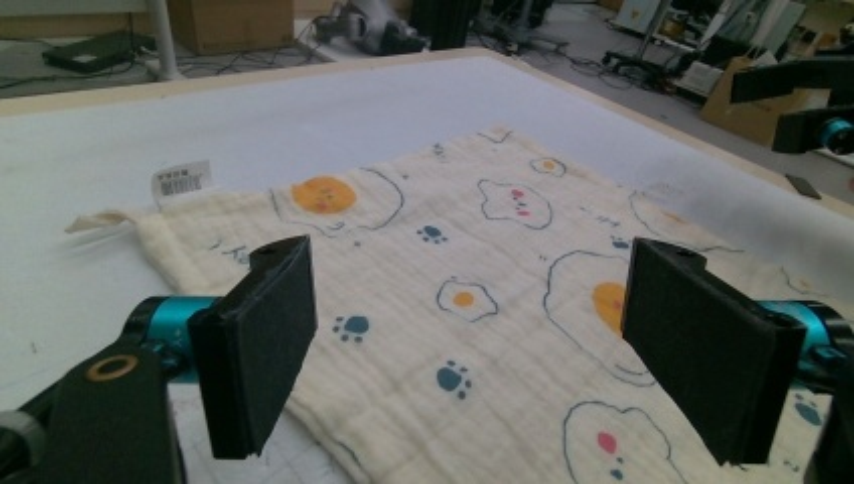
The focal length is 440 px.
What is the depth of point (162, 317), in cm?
7.5
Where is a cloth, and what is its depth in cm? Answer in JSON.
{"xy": [476, 380], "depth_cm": 18.1}
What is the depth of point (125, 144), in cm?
26.7
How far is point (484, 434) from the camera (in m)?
0.164
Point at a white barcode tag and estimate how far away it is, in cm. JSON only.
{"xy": [180, 180], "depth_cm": 24.0}
